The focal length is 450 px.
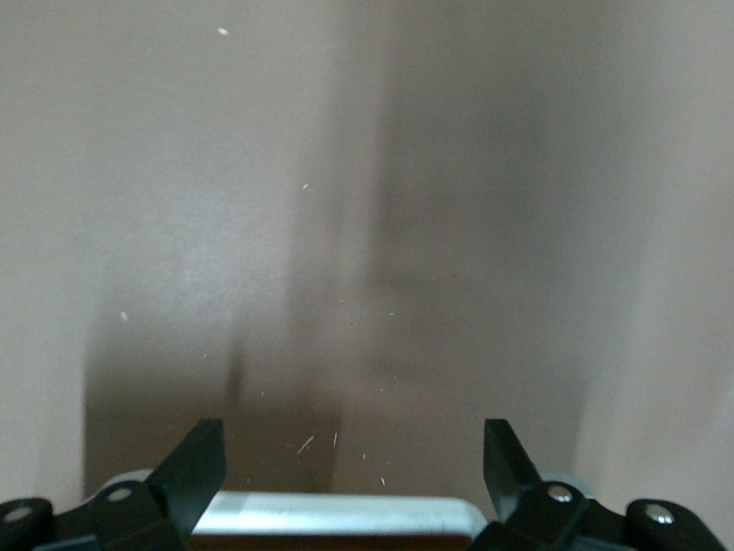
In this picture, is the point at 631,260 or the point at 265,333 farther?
the point at 631,260

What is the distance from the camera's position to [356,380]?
31.8 cm

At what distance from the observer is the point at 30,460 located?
29.4 centimetres

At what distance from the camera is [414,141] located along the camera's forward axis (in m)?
0.298

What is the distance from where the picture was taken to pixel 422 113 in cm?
29.6

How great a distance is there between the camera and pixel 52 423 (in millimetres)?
292

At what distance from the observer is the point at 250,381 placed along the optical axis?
1.007 ft

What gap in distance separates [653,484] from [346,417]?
268 mm

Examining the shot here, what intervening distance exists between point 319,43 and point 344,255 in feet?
0.446

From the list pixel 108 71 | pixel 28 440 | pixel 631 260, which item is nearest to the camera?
pixel 108 71

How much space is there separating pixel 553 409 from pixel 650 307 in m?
0.110

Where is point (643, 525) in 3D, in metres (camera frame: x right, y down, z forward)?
(0.057, 0.051, 0.093)

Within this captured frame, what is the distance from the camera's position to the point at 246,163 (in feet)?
0.934

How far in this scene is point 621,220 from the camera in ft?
1.080

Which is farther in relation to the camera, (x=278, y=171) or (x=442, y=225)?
(x=442, y=225)

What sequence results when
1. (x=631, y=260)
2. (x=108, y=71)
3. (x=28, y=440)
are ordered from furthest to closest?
1. (x=631, y=260)
2. (x=28, y=440)
3. (x=108, y=71)

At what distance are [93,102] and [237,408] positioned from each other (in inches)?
8.45

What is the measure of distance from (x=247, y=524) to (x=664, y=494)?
1.124ft

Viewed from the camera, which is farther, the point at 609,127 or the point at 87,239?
the point at 609,127

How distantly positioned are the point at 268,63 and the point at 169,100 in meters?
0.066

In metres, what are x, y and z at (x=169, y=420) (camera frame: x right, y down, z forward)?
(-0.138, 0.096, 0.303)

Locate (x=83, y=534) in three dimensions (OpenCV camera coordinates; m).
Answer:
(-0.067, 0.059, 0.102)

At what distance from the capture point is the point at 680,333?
35.1 cm
